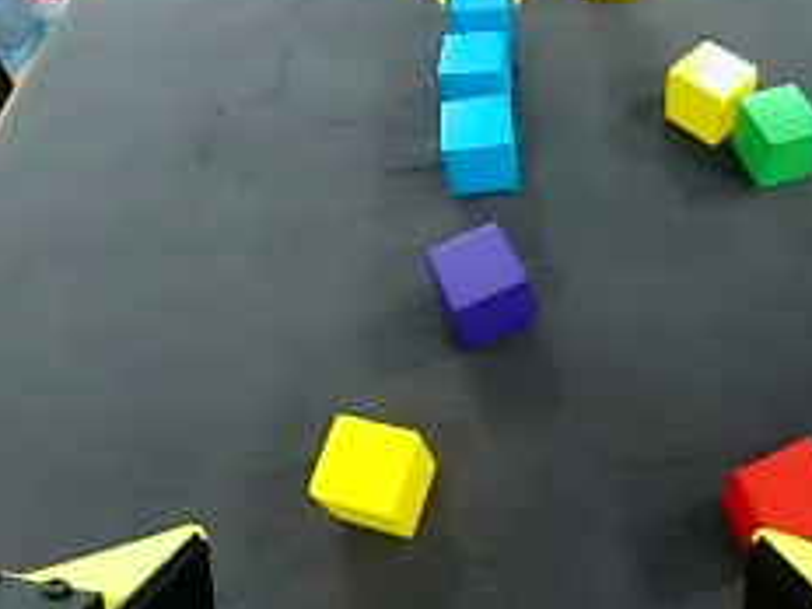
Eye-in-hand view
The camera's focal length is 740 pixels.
### When the wrist drifts left in the image from above the yellow cube @ (x=376, y=467), is it going toward or away from the red cube @ (x=785, y=491)?
Away from

### Poking the green cube @ (x=778, y=134) so it moves away from the image's vertical centre line: left or right side?
Left

### In a mirror-image copy of this picture, where would the green cube @ (x=778, y=134) be relative to the yellow cube @ (x=376, y=467): right or left?
Left

### A caption banner slides in from one edge of the photo. From which edge, top or bottom, must it come to cover the green cube @ (x=778, y=134) before the small purple cube @ (x=484, y=281)?
Top

